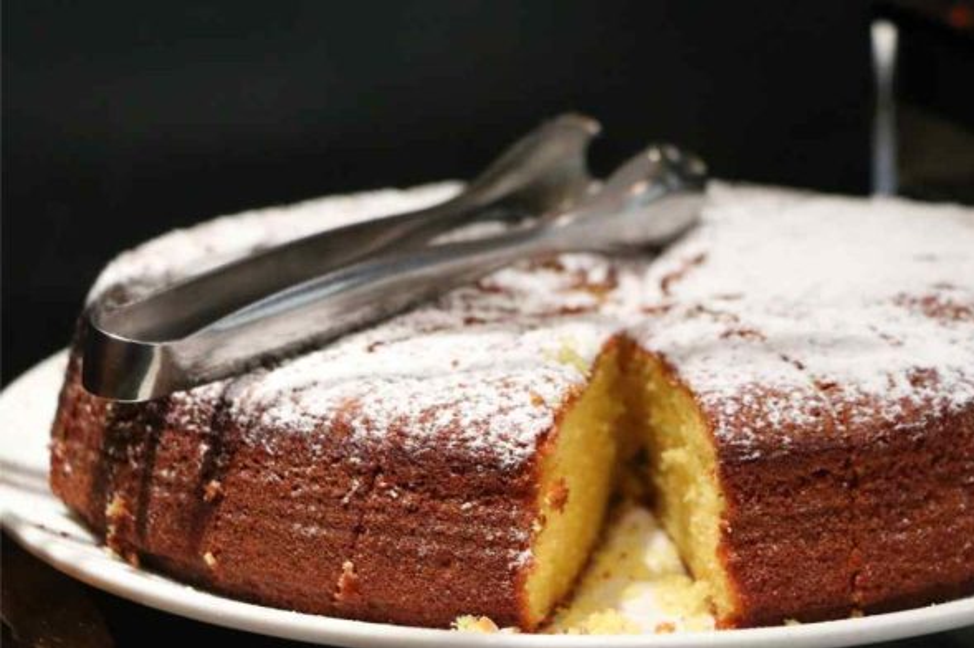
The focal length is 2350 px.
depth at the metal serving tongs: 58.1 centimeters
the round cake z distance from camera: 58.1 centimeters
